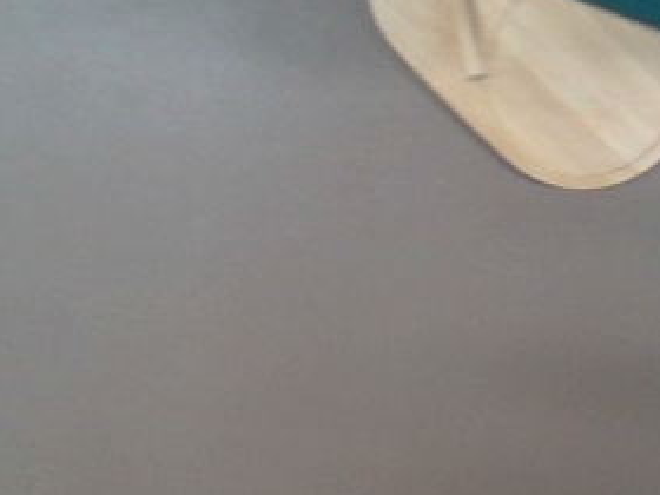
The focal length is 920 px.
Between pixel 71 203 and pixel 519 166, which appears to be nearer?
pixel 519 166

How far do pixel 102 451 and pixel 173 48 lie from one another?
10.34 inches

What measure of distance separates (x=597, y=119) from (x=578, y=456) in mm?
218

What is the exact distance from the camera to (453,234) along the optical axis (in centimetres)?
56.9

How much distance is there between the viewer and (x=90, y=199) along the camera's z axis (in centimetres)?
58.7

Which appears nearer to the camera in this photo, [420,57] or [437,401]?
[420,57]

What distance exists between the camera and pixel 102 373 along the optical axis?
1.977ft

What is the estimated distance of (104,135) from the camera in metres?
0.580

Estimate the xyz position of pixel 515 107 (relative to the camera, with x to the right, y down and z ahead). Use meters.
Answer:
(0.111, -0.083, 0.547)

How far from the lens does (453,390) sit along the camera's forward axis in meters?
0.583

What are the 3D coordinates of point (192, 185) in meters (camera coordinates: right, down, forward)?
(-0.083, -0.037, 0.579)

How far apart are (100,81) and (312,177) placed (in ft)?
0.457

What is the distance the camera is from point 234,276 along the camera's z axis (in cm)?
58.6

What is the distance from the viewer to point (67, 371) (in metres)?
0.604

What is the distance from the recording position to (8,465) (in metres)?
0.618

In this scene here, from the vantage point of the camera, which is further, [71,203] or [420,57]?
[71,203]

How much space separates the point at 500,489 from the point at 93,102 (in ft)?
1.166

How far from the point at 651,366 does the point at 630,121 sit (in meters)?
0.157

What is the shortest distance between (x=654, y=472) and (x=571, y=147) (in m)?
0.222

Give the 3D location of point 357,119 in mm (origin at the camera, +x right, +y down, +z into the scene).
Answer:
(18, -77, 564)

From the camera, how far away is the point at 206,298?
0.589 meters
